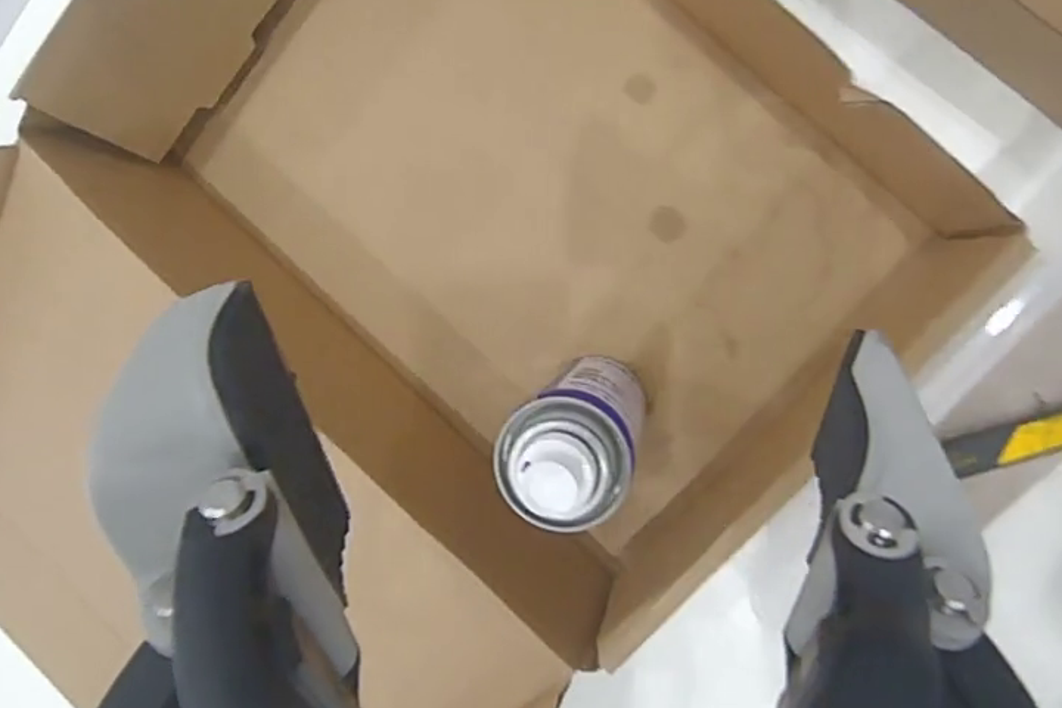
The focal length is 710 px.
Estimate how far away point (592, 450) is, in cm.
21.1
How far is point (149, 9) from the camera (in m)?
0.275
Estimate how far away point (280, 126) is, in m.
0.324
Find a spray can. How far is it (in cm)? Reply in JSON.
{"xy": [568, 444], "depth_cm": 20.8}
